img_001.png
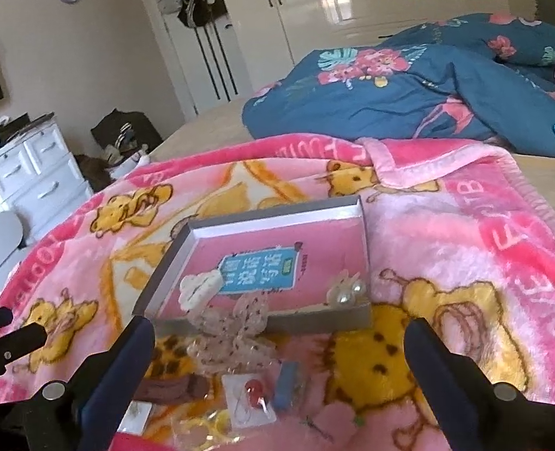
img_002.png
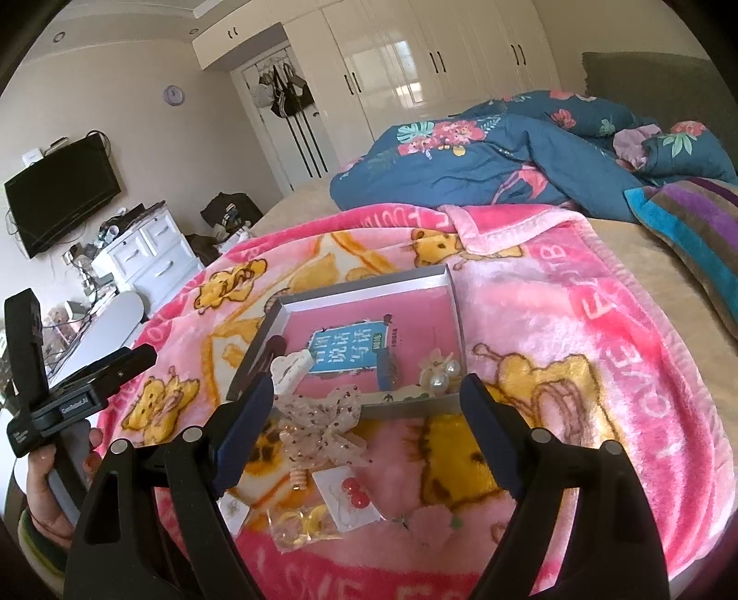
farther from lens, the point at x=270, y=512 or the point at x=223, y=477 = point at x=270, y=512
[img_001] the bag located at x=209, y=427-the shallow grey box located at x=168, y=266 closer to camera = bag
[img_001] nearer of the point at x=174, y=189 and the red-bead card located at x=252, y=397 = red-bead card located at x=252, y=397
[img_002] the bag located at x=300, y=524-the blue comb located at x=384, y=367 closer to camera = bag
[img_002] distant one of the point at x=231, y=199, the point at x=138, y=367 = point at x=231, y=199
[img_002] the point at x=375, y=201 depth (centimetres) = 64.6
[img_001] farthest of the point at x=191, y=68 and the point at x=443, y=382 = point at x=191, y=68
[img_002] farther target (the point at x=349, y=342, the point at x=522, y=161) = point at x=522, y=161
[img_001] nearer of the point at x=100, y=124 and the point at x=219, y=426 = point at x=219, y=426
